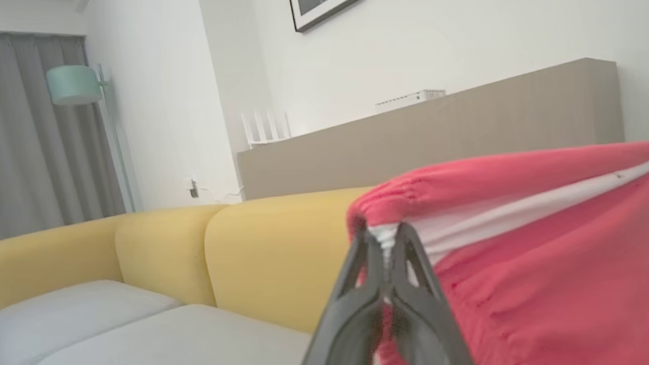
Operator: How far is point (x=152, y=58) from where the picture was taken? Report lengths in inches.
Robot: 97in
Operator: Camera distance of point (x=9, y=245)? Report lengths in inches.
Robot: 92in
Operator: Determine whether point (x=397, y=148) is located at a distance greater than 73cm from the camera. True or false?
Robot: True
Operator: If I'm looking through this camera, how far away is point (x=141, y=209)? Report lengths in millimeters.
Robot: 3141mm
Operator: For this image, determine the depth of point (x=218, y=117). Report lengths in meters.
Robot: 1.98m
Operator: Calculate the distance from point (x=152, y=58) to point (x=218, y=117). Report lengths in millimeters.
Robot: 798mm
